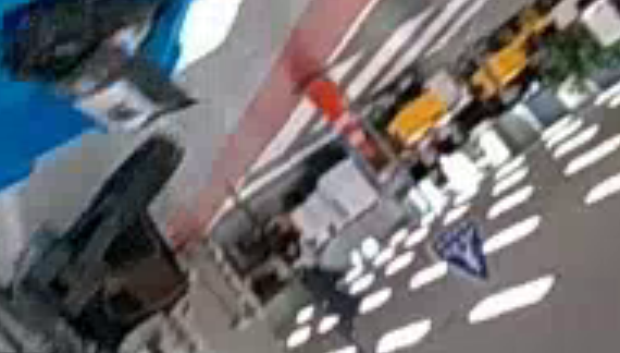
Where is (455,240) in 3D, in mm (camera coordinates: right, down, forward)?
(1138, 497, 5567)

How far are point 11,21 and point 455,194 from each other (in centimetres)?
1013.9

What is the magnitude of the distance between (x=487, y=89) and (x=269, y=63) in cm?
698.2

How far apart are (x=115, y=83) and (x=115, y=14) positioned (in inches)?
2.37

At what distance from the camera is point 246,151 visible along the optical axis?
6321 mm

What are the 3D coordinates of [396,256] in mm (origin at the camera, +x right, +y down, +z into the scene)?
(1221, 1125, 10035)

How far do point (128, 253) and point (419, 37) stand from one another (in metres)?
3.85

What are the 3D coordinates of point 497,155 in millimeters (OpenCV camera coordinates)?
(2861, -329, 10792)

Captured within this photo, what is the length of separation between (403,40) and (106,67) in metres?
6.34

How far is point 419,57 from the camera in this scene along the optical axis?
332.07 inches

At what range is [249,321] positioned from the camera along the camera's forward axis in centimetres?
803.6

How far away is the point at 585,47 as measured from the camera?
10712mm

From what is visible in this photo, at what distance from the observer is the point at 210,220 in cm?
867.8

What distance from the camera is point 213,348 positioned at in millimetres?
7729

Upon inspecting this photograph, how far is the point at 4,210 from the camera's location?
11.595 ft

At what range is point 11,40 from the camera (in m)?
0.59

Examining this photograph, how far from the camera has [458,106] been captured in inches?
398.99
